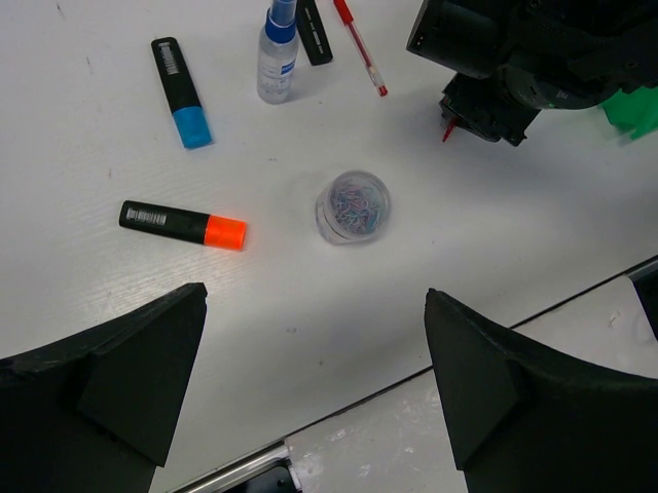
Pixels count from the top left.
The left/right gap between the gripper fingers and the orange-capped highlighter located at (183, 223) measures 120 mm left.
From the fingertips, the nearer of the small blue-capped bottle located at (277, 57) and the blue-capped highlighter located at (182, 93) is the small blue-capped bottle.
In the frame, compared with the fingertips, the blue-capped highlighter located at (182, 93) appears higher.
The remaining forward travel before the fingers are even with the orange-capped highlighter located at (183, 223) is 153 mm.
